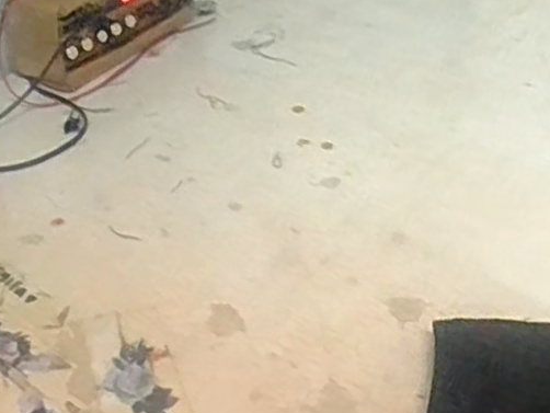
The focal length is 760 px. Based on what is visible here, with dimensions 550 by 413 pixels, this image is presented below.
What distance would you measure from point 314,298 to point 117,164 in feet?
0.66

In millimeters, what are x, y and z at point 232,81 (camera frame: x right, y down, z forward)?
(-37, -109, 662)

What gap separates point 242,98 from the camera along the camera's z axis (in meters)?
0.64

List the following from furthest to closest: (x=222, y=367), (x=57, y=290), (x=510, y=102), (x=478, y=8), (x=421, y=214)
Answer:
(x=478, y=8), (x=510, y=102), (x=421, y=214), (x=57, y=290), (x=222, y=367)

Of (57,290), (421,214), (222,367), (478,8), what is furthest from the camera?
(478,8)

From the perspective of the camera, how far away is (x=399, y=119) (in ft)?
2.00

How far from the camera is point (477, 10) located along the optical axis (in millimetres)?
748

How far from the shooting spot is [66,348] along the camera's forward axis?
0.43 meters

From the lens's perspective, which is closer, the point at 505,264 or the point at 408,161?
the point at 505,264

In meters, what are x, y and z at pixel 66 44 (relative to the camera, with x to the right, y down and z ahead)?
(-0.180, -0.140, 0.643)

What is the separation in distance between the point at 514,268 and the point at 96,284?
0.26 metres

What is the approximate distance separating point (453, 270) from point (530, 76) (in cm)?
24.9

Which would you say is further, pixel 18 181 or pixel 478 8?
pixel 478 8

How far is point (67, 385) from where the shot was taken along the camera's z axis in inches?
16.31

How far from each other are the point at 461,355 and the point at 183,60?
1.340 feet

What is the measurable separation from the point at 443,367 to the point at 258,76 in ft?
1.14

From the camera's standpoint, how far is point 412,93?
63.7cm

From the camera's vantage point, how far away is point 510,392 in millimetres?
371

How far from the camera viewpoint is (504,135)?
0.59 meters

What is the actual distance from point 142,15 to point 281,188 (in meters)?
0.27

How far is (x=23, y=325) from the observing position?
0.45 m

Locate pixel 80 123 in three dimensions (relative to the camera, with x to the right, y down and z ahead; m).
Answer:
(-0.160, -0.068, 0.614)

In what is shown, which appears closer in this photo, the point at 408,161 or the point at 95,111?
the point at 408,161
